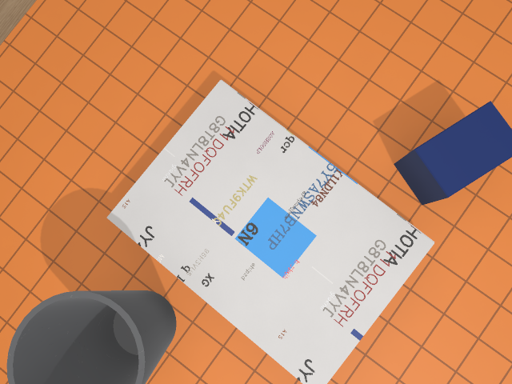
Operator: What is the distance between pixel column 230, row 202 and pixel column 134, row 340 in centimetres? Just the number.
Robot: 11.9
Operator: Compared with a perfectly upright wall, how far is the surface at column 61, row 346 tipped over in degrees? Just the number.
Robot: 6
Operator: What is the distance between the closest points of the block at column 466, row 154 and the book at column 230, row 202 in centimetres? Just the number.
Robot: 2.1
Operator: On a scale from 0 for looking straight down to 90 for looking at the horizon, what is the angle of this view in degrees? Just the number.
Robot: 8
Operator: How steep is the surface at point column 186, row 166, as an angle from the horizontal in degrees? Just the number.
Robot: 0
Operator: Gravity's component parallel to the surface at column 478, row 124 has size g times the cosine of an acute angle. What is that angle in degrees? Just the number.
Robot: 90
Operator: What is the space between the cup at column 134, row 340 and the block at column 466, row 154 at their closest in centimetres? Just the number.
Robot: 18.3
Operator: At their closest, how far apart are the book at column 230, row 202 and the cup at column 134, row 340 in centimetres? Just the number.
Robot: 1.9
